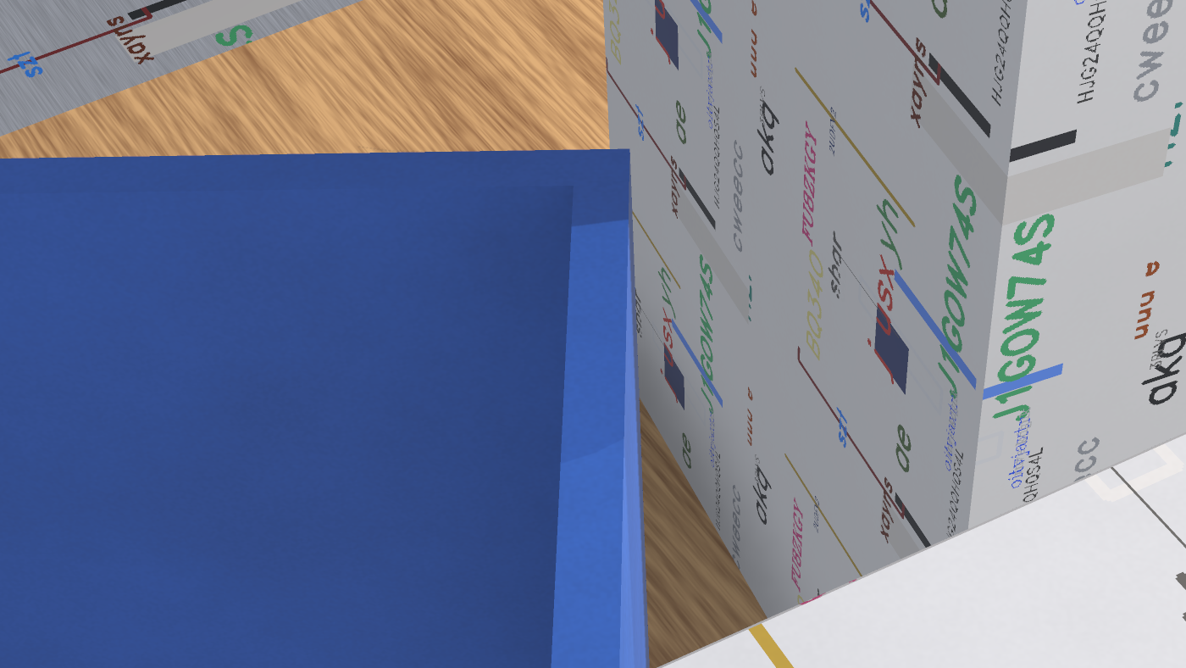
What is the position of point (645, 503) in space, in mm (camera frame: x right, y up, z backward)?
(11, -35, -482)

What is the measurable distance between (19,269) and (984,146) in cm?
12.9

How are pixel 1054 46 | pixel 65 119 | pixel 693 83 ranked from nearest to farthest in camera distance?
pixel 1054 46, pixel 693 83, pixel 65 119

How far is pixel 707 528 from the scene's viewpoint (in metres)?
0.476

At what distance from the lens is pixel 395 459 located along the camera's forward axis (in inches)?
13.08

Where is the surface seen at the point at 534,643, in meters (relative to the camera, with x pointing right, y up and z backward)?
(-0.009, -0.049, -0.362)

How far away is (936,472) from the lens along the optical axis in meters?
0.348

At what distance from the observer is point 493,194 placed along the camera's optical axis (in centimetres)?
29.6

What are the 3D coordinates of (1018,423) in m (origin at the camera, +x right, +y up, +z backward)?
(0.061, -0.013, -0.330)

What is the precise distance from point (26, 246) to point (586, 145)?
0.273 meters

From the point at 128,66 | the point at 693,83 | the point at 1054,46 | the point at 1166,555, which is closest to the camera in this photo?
the point at 1166,555

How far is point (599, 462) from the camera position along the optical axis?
0.261 metres

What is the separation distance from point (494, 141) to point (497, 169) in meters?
0.272

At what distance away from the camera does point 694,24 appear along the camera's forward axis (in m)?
0.394

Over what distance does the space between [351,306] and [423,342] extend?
0.038 ft

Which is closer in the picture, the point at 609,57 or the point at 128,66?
the point at 609,57

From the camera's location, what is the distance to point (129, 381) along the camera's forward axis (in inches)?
12.69

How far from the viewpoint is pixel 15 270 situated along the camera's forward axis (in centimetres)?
30.8

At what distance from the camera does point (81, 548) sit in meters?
0.348

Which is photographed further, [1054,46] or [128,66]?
[128,66]

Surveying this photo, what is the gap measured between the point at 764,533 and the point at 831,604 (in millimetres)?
206

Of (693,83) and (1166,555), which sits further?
(693,83)

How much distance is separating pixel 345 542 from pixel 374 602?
1.4 cm
